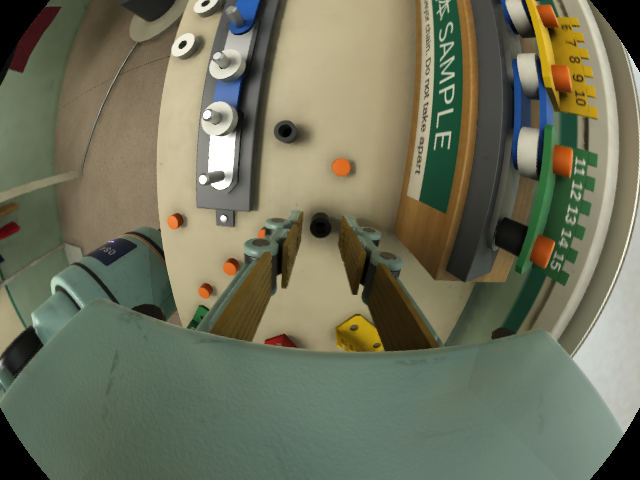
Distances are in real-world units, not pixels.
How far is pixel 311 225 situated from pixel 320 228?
0.024 m

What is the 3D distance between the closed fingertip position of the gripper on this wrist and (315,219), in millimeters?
27

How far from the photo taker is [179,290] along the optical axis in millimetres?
283

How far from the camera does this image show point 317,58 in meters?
0.179

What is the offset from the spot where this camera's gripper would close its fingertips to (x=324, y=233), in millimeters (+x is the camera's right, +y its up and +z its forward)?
(3, 3, 25)

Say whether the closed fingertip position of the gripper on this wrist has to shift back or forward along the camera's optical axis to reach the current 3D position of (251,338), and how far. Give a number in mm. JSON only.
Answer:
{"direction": "back", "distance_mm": 109}

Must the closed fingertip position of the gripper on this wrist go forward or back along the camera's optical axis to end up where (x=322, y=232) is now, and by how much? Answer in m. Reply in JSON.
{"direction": "forward", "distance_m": 0.030}

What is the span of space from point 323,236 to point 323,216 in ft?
0.068

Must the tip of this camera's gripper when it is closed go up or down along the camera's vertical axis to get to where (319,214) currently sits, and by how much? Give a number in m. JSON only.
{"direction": "up", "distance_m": 0.024}

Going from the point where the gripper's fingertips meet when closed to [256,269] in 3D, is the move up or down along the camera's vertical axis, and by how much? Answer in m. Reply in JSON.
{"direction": "down", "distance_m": 0.017}

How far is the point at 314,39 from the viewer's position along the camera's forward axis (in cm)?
16.9

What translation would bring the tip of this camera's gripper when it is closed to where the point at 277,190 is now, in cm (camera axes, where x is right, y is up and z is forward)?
(-4.8, 5.1, 3.3)

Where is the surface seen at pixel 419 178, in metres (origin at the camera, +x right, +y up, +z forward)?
(0.094, 0.058, 0.185)

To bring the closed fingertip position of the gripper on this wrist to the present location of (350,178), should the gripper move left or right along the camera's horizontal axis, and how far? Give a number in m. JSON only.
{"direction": "right", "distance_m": 0.032}

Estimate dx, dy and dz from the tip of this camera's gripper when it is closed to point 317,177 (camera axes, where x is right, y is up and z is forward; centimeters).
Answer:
(-0.4, 6.4, 2.8)

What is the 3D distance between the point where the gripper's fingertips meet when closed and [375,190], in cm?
8.6

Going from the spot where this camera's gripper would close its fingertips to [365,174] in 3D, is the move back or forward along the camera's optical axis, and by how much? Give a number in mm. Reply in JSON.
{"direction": "forward", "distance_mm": 26}

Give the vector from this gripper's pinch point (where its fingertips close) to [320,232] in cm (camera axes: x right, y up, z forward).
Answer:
(-0.1, 0.4, 3.1)

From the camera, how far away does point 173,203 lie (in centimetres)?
23.5
